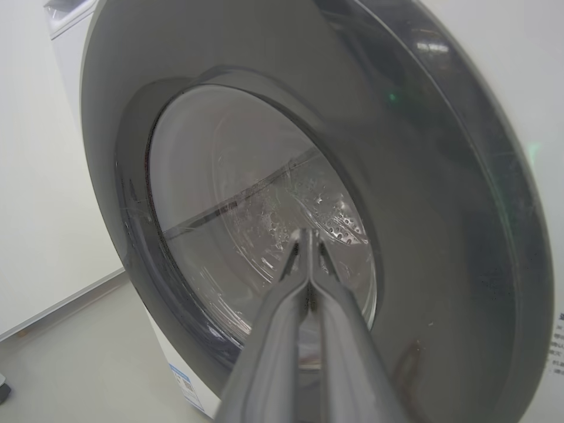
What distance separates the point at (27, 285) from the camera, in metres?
Depth: 0.834 m.

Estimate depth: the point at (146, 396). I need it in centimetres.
That's 61.7 cm.

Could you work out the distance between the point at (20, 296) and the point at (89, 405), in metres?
approx 0.431 m

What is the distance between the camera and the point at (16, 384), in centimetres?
66.5 cm.

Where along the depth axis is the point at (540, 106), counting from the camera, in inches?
Somewhere near 3.9 in.

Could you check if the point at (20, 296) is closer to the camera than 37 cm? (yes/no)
No.

